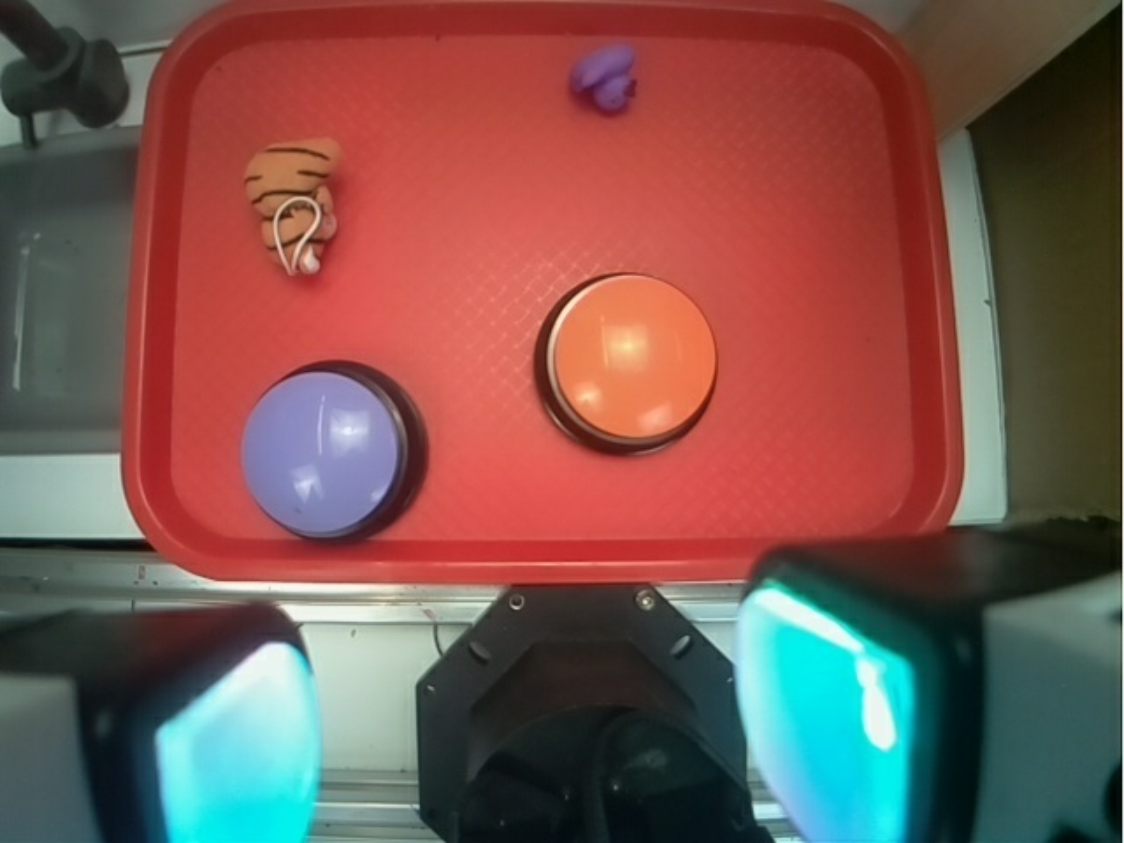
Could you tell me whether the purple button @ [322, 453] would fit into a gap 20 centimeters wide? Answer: yes
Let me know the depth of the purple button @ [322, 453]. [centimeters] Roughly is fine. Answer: roughly 25 centimeters
